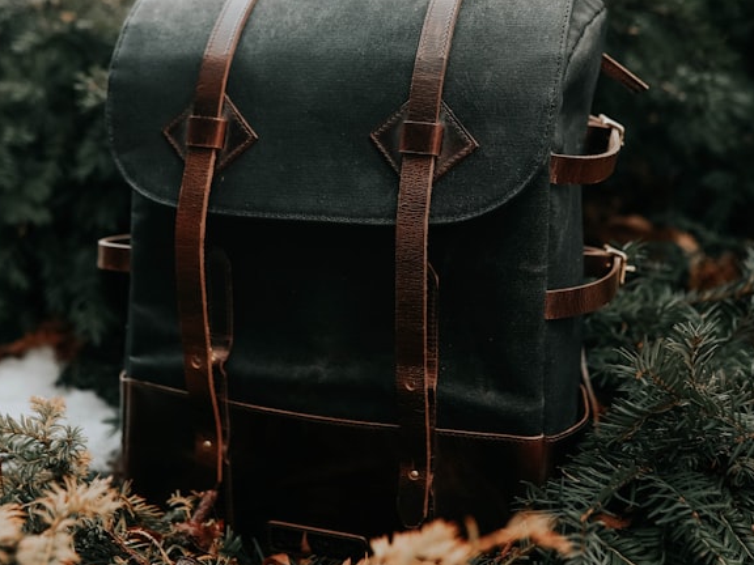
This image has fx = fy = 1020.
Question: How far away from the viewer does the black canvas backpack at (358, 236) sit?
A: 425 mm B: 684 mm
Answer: B

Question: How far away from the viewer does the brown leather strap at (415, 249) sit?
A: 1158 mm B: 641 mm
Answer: B

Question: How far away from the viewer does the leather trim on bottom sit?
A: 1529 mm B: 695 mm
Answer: B

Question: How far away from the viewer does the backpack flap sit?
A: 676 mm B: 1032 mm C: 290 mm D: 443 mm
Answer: A

